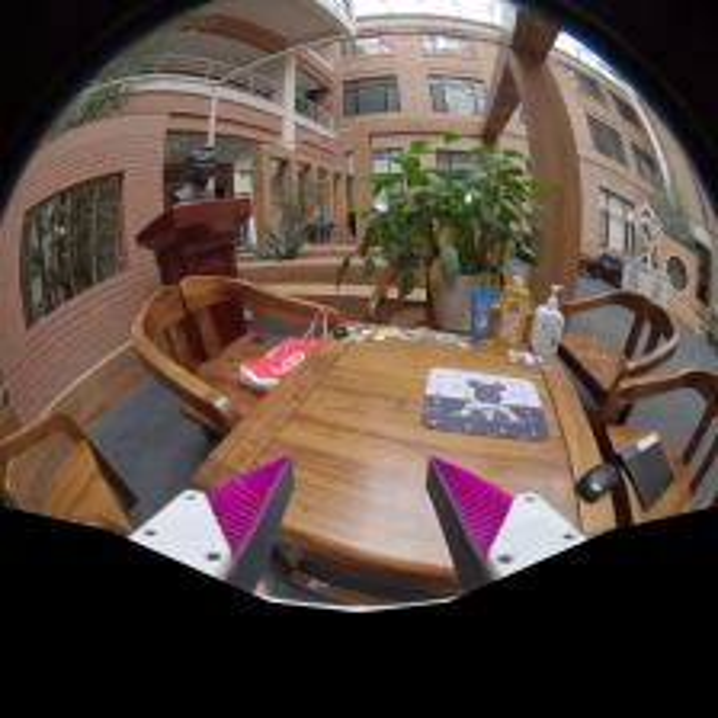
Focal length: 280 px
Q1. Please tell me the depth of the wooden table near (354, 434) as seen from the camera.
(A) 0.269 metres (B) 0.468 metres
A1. B

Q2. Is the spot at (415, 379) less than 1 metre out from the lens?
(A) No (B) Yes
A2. B

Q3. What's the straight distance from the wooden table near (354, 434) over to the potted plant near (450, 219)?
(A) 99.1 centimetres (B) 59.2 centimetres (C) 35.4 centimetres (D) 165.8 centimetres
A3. A

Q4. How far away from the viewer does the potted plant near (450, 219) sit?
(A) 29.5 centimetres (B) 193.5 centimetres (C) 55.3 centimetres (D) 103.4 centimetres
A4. D

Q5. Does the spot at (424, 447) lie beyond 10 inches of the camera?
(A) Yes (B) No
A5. A

